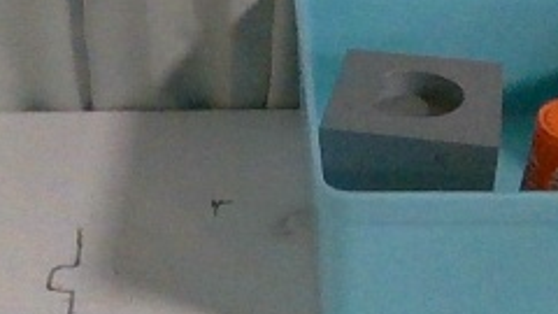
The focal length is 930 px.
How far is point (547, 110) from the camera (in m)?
0.484
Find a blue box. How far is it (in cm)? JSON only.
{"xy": [415, 268], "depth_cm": 40.8}
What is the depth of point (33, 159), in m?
0.587
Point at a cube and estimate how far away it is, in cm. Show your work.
Position in the image: (410, 124)
Edge pixels: (324, 118), (501, 127)
Size in the image = sqrt((501 - 324)^2 + (127 - 118)^2) = 177 px
True size ≈ 8.7 cm
Distance from the camera = focal length * true size / size in the image = 930 * 8.7 / 177 = 45.7 cm
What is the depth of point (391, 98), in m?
0.488
